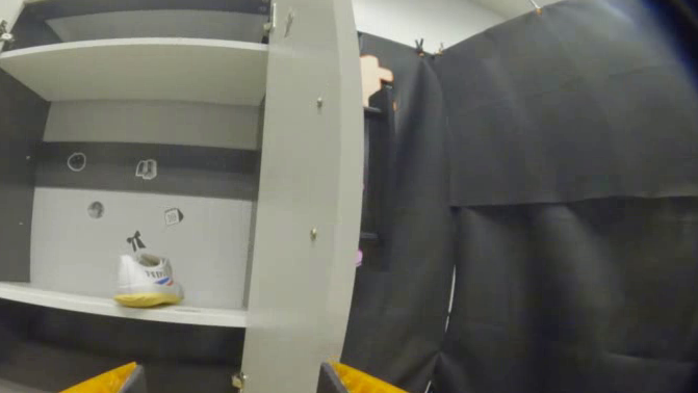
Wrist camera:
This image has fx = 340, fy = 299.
The spot at pixel (128,66) is at a depth of 0.450 meters.
Out of the spot at pixel (203,97) and the spot at pixel (44,74), the one further from the camera is the spot at pixel (203,97).
Compared with the spot at pixel (68,302), the spot at pixel (164,75) is farther from the lens by 0.218 meters.
